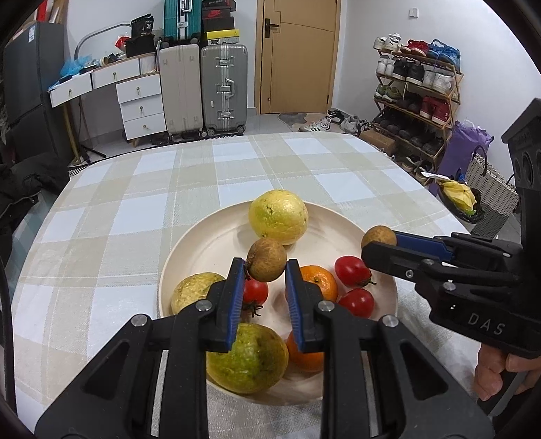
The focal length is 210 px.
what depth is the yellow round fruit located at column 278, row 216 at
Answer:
8.6 inches.
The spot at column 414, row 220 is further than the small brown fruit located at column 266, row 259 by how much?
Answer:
6.7 inches.
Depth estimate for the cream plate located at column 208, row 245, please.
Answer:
9.6 inches.
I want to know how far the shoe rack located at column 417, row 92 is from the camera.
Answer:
49.3 inches.
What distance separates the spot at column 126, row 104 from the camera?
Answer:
64.1 inches.
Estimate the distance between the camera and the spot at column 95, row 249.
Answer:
8.9 inches.
